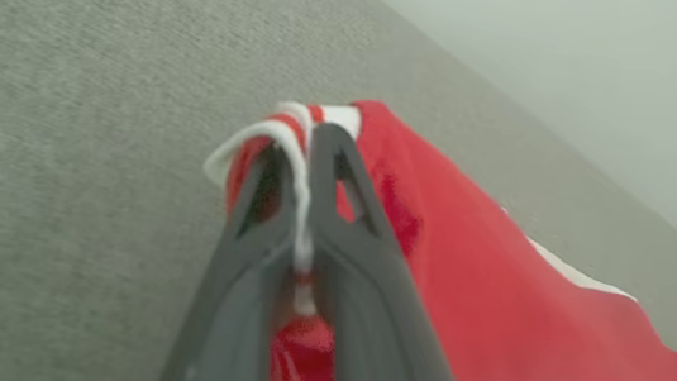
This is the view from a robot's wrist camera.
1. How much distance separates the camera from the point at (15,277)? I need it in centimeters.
Roughly 13.4 centimetres.
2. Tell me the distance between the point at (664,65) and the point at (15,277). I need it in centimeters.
Close to 58.3 centimetres.
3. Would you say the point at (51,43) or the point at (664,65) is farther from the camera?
The point at (664,65) is the more distant one.
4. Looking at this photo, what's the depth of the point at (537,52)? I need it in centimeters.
Approximately 54.9 centimetres.
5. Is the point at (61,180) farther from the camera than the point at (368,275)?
Yes.
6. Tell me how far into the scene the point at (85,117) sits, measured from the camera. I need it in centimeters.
It's 16.2 centimetres away.
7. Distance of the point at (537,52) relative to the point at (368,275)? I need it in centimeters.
Approximately 51.9 centimetres.
